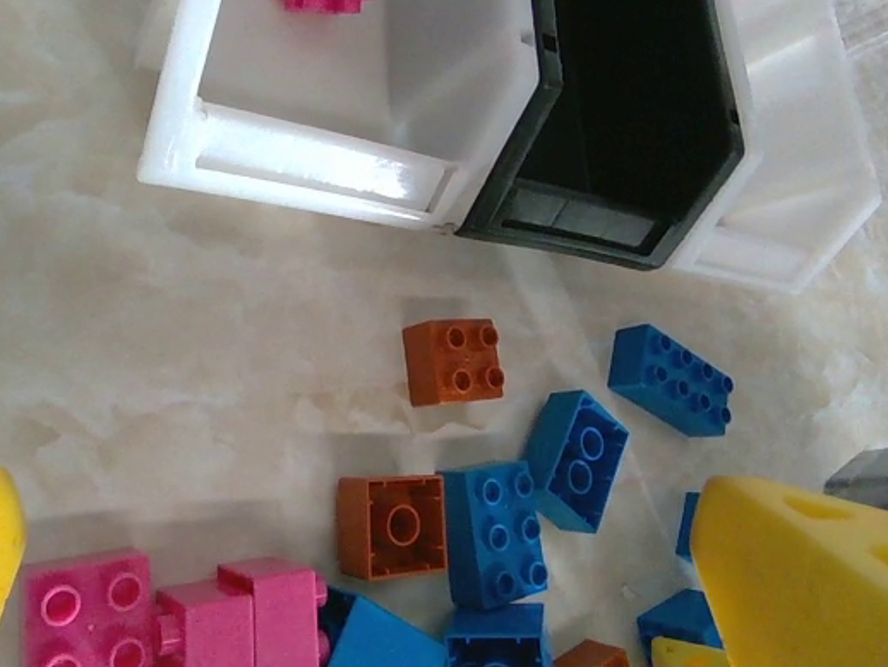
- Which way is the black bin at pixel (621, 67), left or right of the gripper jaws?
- right
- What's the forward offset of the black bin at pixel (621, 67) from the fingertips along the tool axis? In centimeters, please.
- about 28.2 centimeters
